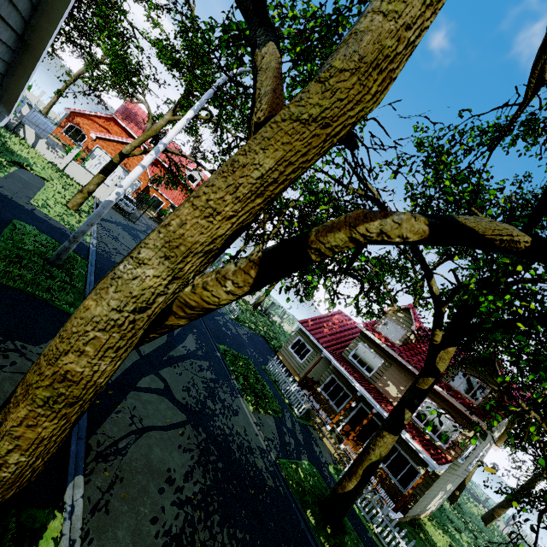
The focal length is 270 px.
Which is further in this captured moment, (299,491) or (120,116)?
(120,116)

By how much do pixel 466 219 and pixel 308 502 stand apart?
35.5 feet

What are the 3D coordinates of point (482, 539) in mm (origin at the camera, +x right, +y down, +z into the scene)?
(18123, 23089, 23719)

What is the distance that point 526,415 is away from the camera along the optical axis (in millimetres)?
10367

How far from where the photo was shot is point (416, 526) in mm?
14055

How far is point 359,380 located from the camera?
16.1 m

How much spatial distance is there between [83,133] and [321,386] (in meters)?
36.0

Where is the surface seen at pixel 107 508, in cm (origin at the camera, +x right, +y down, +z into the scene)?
(-288, 407, 473)

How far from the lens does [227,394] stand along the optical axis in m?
11.4

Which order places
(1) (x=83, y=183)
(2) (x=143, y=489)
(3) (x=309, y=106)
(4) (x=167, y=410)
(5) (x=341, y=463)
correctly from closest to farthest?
(3) (x=309, y=106), (2) (x=143, y=489), (4) (x=167, y=410), (5) (x=341, y=463), (1) (x=83, y=183)

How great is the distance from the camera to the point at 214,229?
1941 millimetres

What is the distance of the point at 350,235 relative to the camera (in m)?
2.29

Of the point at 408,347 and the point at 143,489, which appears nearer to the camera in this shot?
the point at 143,489

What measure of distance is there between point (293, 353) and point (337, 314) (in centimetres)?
562

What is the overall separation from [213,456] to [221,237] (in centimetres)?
799

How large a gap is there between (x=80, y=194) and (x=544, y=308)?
758 inches

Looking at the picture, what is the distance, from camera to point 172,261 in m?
1.93

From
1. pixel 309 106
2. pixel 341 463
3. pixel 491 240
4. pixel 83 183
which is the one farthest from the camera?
pixel 83 183

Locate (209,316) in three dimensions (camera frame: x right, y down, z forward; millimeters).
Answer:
(-4296, 2912, 18453)

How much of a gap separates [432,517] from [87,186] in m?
29.7

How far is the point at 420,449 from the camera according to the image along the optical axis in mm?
12508

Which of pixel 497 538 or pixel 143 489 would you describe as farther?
pixel 497 538

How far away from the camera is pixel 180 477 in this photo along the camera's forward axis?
6.35 meters
